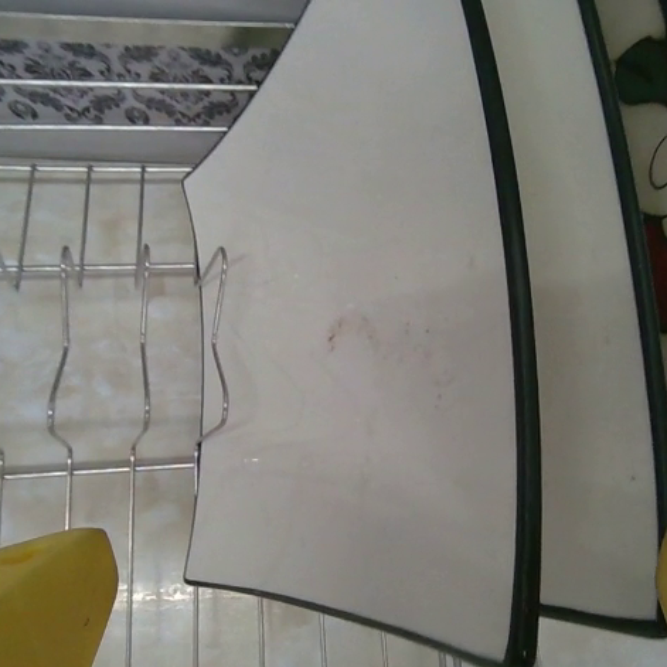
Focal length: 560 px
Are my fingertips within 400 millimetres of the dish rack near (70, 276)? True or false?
true
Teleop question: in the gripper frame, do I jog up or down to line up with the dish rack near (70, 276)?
down
